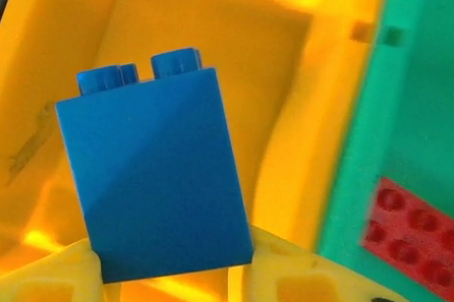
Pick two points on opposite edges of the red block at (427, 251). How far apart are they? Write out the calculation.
Physical span ~ 3.1 cm
Edge pixels: (411, 278), (449, 218)
Span in the image = sqrt((449 - 411)**2 + (278 - 218)**2) = 71 px
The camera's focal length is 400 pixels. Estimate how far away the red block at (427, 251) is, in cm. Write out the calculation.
Distance = focal length * physical span / span in the image = 400 * 3.1 / 71 = 17.5 cm
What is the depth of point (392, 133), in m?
0.19
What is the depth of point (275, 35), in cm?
20.0
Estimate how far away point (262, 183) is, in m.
0.18
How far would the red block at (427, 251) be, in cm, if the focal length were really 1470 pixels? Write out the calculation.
Distance = focal length * physical span / span in the image = 1470 * 3.1 / 71 = 64.2 cm
